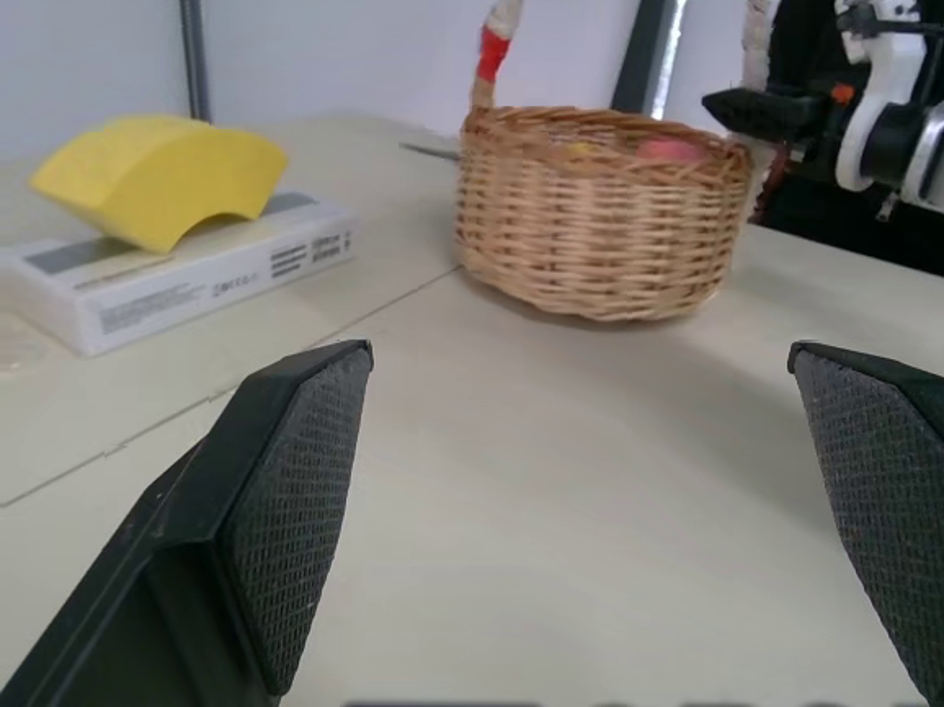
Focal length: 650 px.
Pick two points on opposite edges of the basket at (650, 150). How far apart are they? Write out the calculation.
Real span ≈ 19.0 cm
Endpoints: (473, 86), (755, 188)
Span in pixels = sqrt((755 - 473)^2 + (188 - 86)^2) = 300 px
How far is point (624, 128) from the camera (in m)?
0.523
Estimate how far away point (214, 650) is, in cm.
6.1
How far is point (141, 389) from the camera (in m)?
0.299
